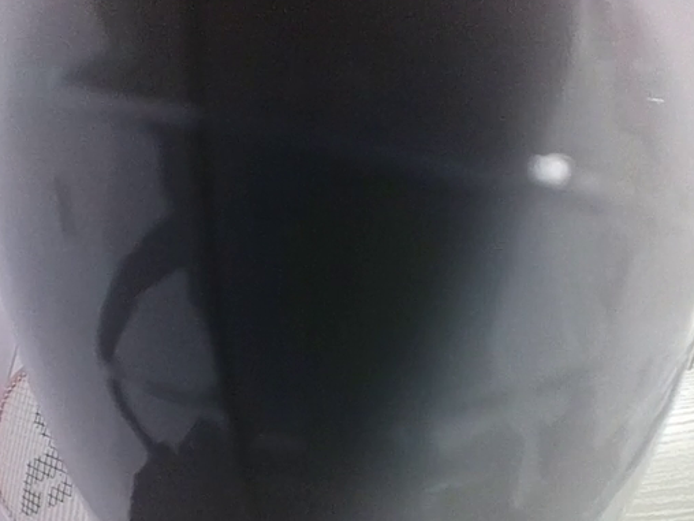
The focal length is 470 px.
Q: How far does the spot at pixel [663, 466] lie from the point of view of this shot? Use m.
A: Somewhere near 0.215 meters.
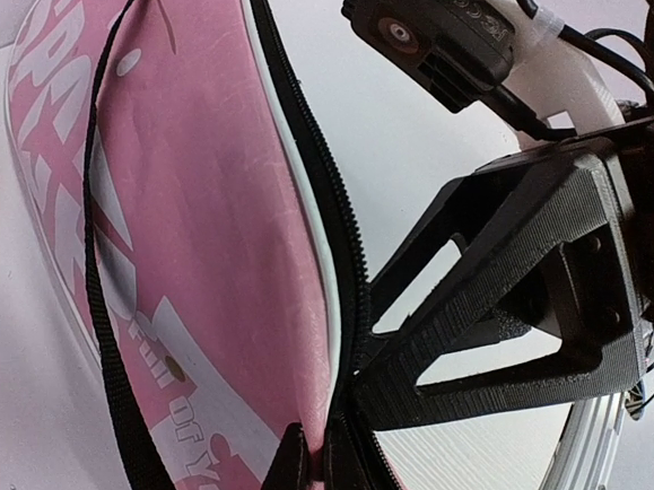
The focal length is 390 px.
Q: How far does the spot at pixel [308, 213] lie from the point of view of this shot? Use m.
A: Somewhere near 0.089 meters.
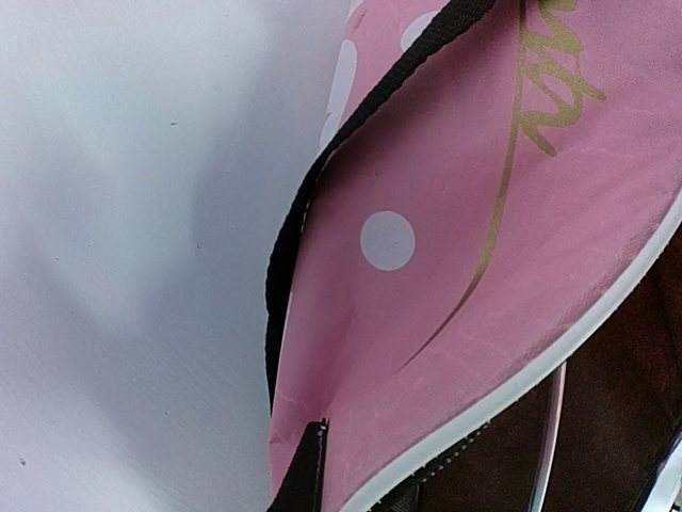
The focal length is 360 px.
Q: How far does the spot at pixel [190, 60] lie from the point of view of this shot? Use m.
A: Somewhere near 0.170 meters.
